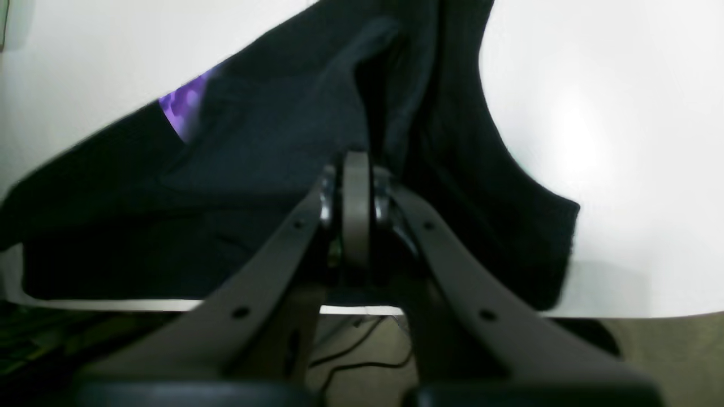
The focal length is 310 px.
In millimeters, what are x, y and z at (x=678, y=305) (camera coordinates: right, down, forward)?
(147, 47, 142)

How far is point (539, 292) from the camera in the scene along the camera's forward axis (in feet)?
0.513

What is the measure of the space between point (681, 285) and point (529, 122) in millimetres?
102

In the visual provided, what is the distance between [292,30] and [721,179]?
241 millimetres

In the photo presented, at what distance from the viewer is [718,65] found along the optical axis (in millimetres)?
128

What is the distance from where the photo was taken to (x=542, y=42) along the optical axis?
15.6cm

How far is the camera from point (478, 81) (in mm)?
167

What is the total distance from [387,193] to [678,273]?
14.9 cm

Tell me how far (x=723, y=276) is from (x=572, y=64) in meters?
0.117

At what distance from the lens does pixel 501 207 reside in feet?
0.524

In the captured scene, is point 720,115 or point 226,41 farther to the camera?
point 226,41

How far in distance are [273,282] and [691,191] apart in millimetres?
181

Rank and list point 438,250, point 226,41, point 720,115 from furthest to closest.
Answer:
1. point 226,41
2. point 720,115
3. point 438,250

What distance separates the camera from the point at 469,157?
16.4 centimetres

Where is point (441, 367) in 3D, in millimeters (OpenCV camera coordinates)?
(18, 37, 70)

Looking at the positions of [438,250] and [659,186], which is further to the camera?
[659,186]

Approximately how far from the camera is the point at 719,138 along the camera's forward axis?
130 mm

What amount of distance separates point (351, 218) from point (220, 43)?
24.3 cm

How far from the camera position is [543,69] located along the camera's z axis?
0.157 meters

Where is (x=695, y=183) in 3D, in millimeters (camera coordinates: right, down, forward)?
(148, -9, 135)

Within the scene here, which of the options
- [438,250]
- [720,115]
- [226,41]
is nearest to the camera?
[438,250]

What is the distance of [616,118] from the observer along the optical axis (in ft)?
0.478
